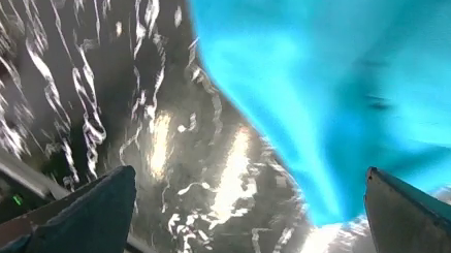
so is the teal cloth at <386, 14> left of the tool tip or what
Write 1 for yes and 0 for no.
0
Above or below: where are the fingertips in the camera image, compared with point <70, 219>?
Above
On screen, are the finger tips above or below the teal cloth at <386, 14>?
Below
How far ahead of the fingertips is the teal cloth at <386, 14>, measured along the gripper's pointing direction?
Roughly 0.070 m
